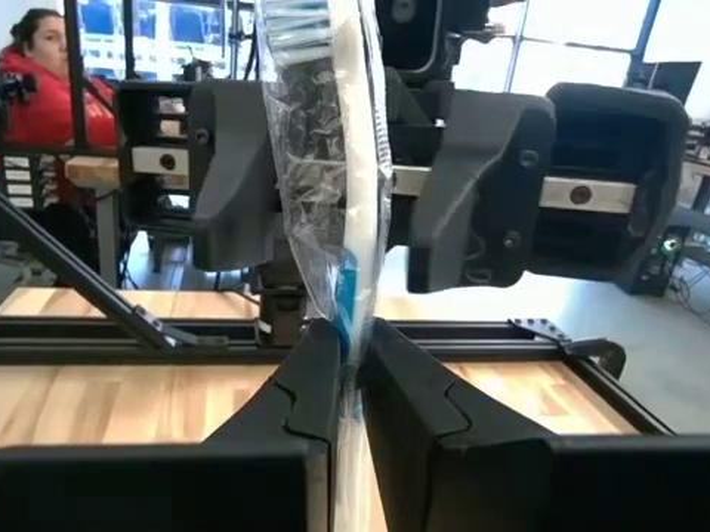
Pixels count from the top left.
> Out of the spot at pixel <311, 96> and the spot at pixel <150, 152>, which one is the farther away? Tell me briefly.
I'd go with the spot at pixel <150, 152>.
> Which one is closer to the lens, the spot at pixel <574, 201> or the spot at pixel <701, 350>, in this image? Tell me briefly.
The nearer one is the spot at pixel <574, 201>.
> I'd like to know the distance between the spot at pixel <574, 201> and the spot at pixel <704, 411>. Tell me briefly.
I get 238.2 cm.
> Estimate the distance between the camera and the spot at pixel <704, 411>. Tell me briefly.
Its depth is about 204.5 cm.
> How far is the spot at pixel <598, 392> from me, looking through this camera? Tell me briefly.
58.3 cm or so.
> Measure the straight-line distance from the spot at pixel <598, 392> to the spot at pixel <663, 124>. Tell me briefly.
About 51.2 cm, straight-line.
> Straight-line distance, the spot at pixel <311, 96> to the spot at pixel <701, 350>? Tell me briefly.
About 302.3 cm.
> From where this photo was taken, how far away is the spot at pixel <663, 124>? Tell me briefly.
Looks like 14.6 cm.
